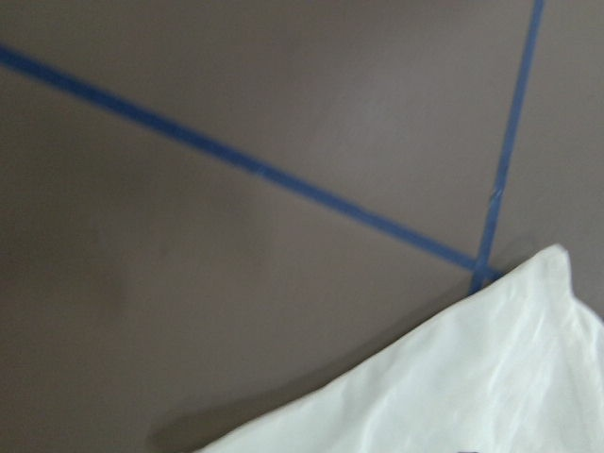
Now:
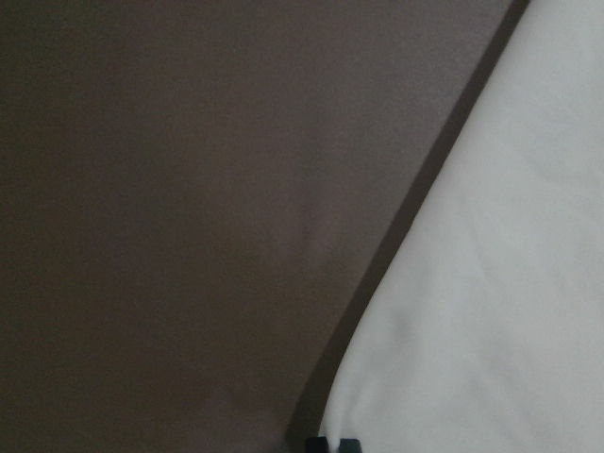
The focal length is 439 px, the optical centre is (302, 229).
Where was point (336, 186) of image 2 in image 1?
out of view
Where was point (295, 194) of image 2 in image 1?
out of view
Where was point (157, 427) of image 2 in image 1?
out of view
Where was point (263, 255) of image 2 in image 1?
out of view
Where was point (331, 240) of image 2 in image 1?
out of view
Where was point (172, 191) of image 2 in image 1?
out of view
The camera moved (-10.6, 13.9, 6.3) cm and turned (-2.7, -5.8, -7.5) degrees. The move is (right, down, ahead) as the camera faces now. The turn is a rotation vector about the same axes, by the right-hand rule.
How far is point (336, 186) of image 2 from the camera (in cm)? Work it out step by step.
Same point in image 1: out of view, so can't triangulate
Estimated depth ≈ 16.2 cm
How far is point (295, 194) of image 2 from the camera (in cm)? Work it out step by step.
Same point in image 1: out of view, so can't triangulate
Estimated depth ≈ 15.8 cm
